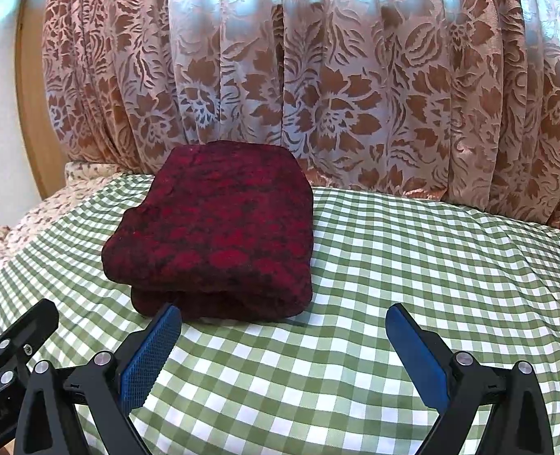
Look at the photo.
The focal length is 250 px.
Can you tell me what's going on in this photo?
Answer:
A folded dark red cloth sits on a green-and-white checked cloth in front of a brown leaf-patterned curtain, with black and blue-grey gripper fingers reaching in from the bottom corners.
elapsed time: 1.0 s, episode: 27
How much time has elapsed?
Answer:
1.0 s
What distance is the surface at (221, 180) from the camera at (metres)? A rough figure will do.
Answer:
0.29
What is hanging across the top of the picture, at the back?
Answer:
A brown patterned curtain
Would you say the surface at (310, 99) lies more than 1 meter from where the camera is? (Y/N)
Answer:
N
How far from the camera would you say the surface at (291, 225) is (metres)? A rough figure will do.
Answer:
0.26
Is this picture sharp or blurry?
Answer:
Mostly sharp
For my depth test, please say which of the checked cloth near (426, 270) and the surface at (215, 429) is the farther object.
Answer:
checked cloth near (426, 270)
